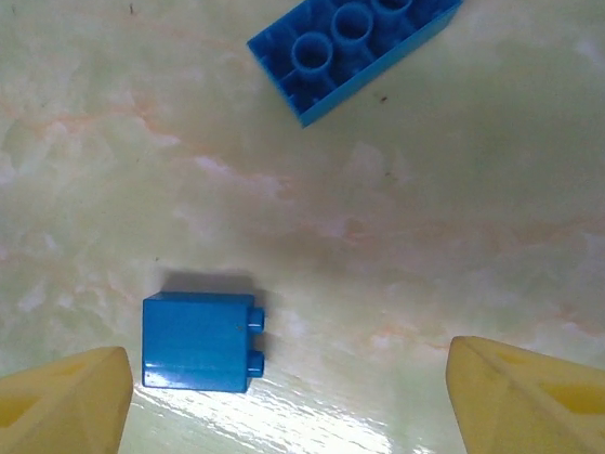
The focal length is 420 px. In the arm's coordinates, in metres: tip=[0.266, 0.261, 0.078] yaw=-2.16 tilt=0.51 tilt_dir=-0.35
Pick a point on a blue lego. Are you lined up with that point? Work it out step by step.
Blue lego: at (391, 1)
Spot straight below the gripper: (310, 303)
Offset right in the picture: about 0.032 m
Offset up in the picture: about 0.105 m
Picture right, in the arm's axes = (cos(yaw), sin(yaw)) = (cos(-2.16), sin(-2.16)) = (-0.556, -0.831)
Picture up, in the arm's axes = (-sin(yaw), cos(yaw)) = (0.831, -0.556)
Move = offset right * picture right + offset up * picture up = 0.032 * (-0.556, -0.831) + 0.105 * (0.831, -0.556) = (0.069, -0.085) m
New position = tip + move = (0.266, 0.261) + (0.069, -0.085) = (0.335, 0.176) m
Distance to move = sqrt(0.069^2 + (-0.085)^2) = 0.109 m
Lined up (within 0.02 m)? 0.109 >= 0.02, so no
